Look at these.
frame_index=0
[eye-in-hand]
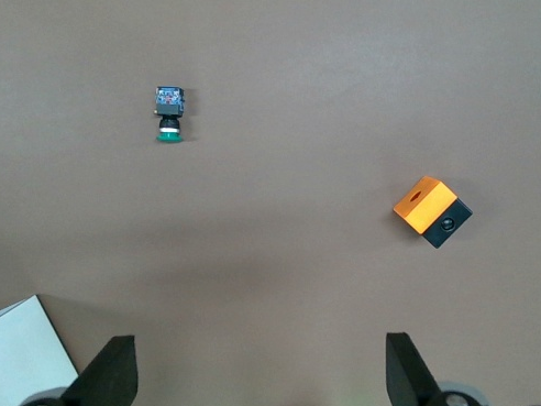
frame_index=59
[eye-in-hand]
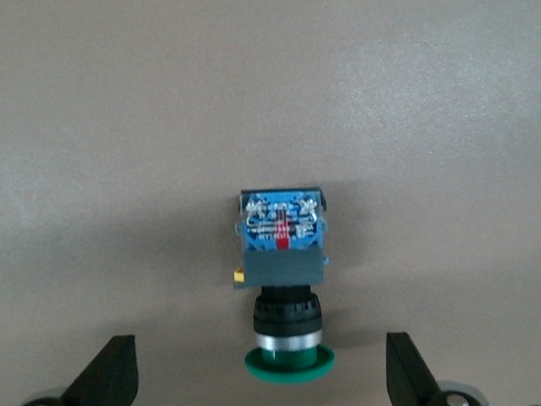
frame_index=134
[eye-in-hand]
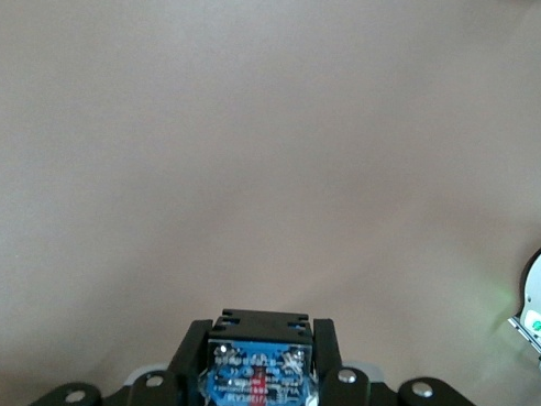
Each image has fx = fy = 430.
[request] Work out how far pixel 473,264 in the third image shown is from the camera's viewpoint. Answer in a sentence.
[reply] The camera is separated from pixel 473,264 in the third image shown by 23.7 in.
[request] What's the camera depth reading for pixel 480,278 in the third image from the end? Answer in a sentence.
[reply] From the lens, pixel 480,278 in the third image from the end is about 25.9 in away.
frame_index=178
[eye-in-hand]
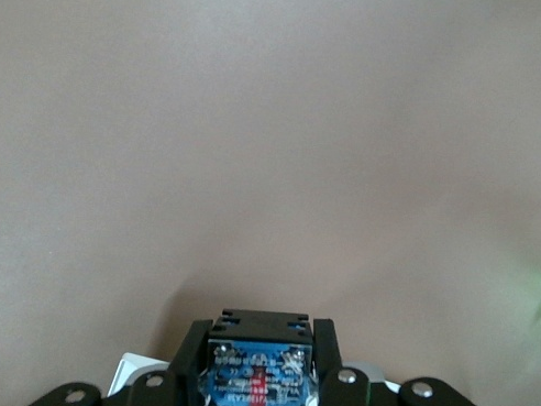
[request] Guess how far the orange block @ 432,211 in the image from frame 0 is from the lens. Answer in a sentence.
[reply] Along the camera's viewing axis, the orange block @ 432,211 in the image from frame 0 is 22.5 in out.
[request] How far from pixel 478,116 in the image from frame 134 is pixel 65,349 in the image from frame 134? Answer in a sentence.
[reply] The straight-line distance between pixel 65,349 in the image from frame 134 and pixel 478,116 in the image from frame 134 is 23.3 in.
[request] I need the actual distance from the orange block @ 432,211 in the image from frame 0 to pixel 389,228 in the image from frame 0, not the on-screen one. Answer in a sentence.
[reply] From the orange block @ 432,211 in the image from frame 0 to pixel 389,228 in the image from frame 0 it is 3.7 in.
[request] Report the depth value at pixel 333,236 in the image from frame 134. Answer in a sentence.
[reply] The camera sees pixel 333,236 in the image from frame 134 at a depth of 21.6 in.
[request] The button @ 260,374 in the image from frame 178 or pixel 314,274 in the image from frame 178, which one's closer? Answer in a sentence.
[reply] Of pixel 314,274 in the image from frame 178 and the button @ 260,374 in the image from frame 178, the shallower in depth is the button @ 260,374 in the image from frame 178.
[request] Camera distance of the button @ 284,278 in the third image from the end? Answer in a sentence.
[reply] The button @ 284,278 in the third image from the end lies at roughly 6.8 in from the camera.
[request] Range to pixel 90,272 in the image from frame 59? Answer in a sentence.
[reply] Measured from the camera, pixel 90,272 in the image from frame 59 is 8.2 in away.
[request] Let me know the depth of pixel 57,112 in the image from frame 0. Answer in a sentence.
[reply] The camera is separated from pixel 57,112 in the image from frame 0 by 25.7 in.
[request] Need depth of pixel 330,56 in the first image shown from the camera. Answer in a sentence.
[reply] Pixel 330,56 in the first image shown lies at roughly 24.2 in from the camera.
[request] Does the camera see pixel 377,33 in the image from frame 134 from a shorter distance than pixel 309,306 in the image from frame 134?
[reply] Yes
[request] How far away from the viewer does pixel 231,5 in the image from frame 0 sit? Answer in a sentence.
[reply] The camera depth at pixel 231,5 in the image from frame 0 is 24.0 in.
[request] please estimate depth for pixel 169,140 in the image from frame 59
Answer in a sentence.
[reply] Seen from the camera, pixel 169,140 in the image from frame 59 lies at a depth of 7.8 in.
